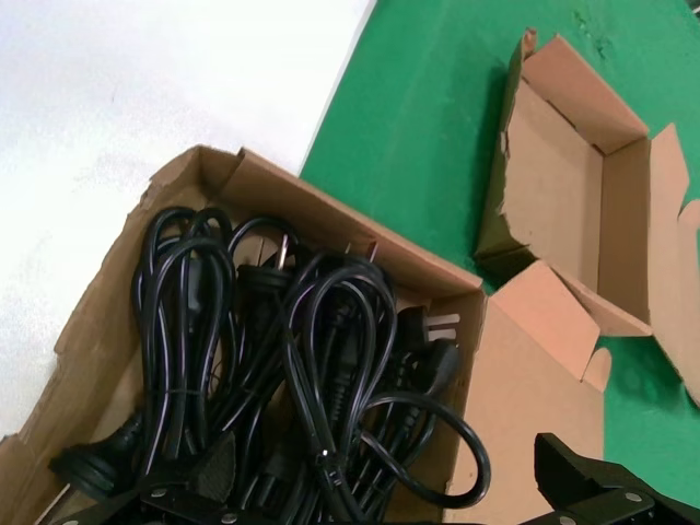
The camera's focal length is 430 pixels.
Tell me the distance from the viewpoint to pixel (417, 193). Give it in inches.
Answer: Its depth is about 13.8 in.
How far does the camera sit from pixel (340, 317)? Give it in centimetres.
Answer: Roughly 22.7 cm from the viewpoint.
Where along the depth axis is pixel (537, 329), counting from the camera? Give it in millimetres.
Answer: Somewhere near 333 mm.
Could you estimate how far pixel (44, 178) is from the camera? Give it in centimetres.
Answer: Around 22.1 cm.
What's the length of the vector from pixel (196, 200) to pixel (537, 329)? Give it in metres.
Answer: Close to 0.265 m.
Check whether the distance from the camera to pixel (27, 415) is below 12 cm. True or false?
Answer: false
